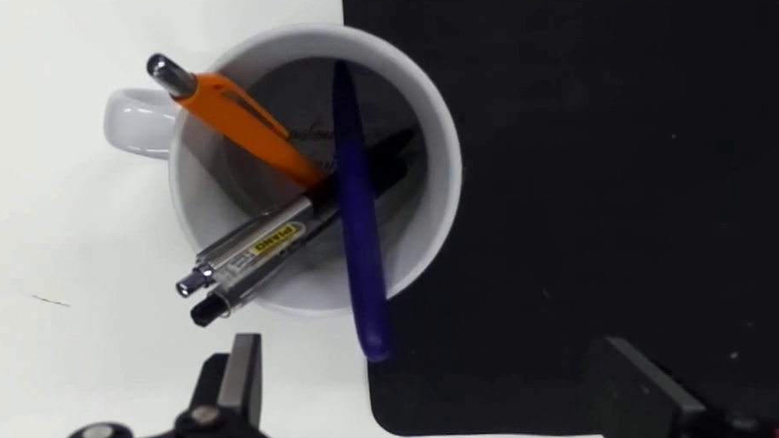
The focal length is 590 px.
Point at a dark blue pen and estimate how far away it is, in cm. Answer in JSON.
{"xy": [362, 242], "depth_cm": 18.4}
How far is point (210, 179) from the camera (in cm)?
20.1
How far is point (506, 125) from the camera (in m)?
0.260
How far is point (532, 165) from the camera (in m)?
0.264
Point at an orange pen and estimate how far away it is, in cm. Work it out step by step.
Position in the image: (248, 125)
Edge pixels: (224, 137), (252, 97)
Size in the image = sqrt((252 - 224)^2 + (137 - 97)^2) = 49 px
Actual size ≈ 1.4 cm
Depth = focal length * actual size / size in the image = 590 * 1.4 / 49 = 16.9 cm
